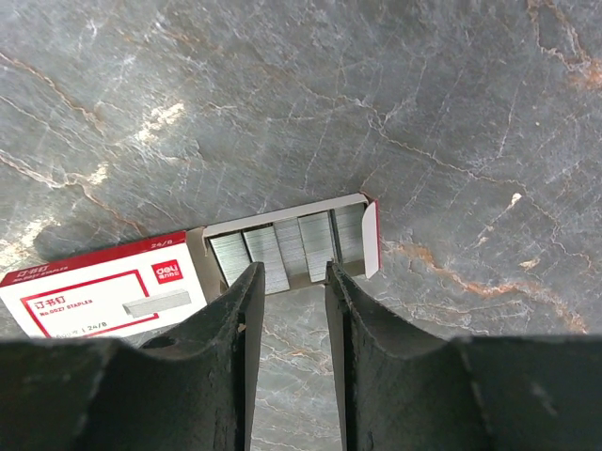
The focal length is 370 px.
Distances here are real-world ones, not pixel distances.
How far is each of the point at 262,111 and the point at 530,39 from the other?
9.8cm

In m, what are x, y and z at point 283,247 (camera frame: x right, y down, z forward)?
(-0.007, 0.009, 0.162)

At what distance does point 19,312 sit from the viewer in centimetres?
13.8

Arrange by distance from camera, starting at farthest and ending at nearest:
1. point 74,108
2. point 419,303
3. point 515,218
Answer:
1. point 419,303
2. point 515,218
3. point 74,108

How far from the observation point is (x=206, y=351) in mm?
69

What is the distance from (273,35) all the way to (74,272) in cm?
11.1

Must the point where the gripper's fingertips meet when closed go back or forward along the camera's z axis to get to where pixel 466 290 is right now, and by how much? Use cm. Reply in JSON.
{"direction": "forward", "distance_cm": 5.0}

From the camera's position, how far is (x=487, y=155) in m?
0.15

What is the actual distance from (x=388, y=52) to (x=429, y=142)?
0.04 meters

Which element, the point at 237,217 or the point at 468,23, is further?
the point at 237,217

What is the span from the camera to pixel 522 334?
0.23 metres

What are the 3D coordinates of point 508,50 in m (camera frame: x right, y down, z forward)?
(0.075, -0.063, 0.130)

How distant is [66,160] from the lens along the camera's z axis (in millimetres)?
130

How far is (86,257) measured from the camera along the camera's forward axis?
144 mm

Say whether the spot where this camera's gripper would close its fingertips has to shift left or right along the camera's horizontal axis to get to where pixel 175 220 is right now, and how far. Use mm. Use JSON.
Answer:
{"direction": "left", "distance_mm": 48}

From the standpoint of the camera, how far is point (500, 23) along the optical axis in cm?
12.5

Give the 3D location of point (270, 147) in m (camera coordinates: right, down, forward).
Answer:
(-0.011, -0.030, 0.138)

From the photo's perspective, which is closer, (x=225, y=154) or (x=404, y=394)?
(x=404, y=394)

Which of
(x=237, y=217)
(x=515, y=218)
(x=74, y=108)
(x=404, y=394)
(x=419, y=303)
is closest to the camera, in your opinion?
(x=404, y=394)

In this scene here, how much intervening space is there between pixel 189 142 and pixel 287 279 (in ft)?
0.25

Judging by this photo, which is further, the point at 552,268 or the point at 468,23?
the point at 552,268

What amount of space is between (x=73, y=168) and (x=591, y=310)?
11.46 inches

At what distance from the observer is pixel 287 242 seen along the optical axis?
0.529 feet

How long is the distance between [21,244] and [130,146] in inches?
2.54

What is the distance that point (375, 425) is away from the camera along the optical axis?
7.6 centimetres

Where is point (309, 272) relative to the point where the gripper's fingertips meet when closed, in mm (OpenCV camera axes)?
(7, 3, 21)

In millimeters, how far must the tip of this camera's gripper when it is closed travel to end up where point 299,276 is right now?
23
